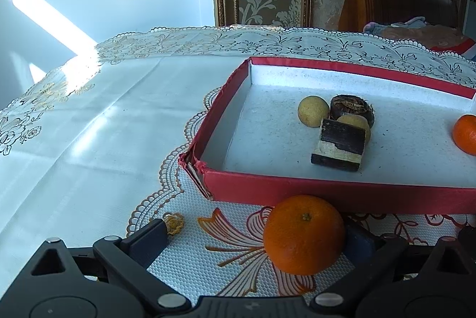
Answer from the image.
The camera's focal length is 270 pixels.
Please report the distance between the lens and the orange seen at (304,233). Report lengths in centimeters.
12.1cm
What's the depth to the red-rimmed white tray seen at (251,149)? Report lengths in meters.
0.217m
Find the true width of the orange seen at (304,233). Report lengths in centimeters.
4.0cm
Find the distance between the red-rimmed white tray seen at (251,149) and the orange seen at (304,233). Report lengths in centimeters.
10.8cm
